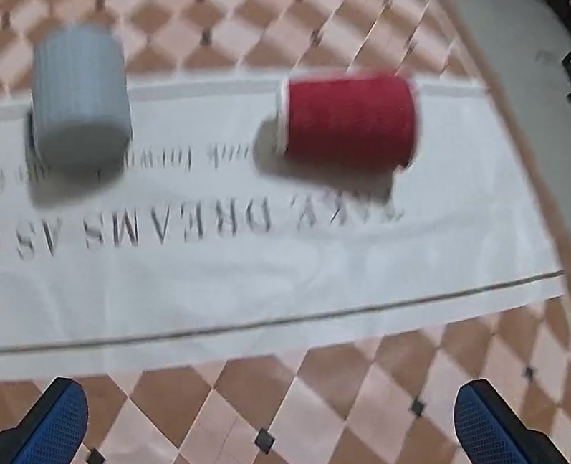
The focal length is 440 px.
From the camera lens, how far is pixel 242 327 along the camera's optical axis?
0.313 metres

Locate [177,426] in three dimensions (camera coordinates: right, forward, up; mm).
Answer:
(-74, 275, -132)

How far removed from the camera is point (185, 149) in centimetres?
36.7

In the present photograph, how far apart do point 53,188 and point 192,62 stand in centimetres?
18.4

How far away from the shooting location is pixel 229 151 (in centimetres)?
37.3

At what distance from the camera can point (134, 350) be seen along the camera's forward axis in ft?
0.957

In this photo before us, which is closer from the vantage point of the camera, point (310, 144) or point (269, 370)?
point (269, 370)

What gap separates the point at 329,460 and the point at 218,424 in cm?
8.3

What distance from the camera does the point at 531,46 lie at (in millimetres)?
1832

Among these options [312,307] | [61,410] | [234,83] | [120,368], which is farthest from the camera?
[234,83]

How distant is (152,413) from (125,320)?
7.0cm

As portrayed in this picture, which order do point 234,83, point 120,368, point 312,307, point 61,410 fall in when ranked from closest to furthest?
point 61,410, point 120,368, point 312,307, point 234,83

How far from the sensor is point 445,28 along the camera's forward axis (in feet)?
1.699

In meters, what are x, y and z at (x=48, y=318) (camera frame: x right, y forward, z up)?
(-0.175, 0.288, -0.062)

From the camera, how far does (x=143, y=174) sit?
0.349m

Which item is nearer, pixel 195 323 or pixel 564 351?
pixel 195 323

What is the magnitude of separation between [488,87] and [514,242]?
20.9cm

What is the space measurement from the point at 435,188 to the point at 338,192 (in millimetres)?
98

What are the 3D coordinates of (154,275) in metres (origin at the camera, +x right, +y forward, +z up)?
(-0.097, 0.317, -0.032)

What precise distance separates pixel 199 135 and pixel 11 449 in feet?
1.085

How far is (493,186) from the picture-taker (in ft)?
1.361

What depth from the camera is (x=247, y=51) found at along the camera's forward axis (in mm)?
428

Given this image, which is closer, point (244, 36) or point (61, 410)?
point (61, 410)
